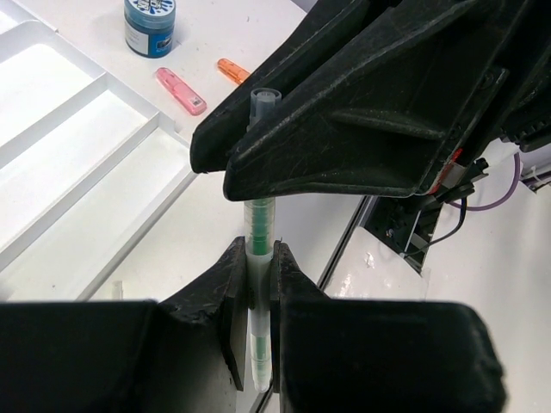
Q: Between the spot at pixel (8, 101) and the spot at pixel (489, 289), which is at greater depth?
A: spot at pixel (489, 289)
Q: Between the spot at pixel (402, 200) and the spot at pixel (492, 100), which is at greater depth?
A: spot at pixel (402, 200)
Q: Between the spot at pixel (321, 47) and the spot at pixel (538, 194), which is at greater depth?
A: spot at pixel (538, 194)
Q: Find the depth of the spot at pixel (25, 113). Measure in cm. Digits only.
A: 39
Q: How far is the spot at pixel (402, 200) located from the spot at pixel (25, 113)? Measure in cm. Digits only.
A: 52
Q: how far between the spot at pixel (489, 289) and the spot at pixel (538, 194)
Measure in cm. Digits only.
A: 30
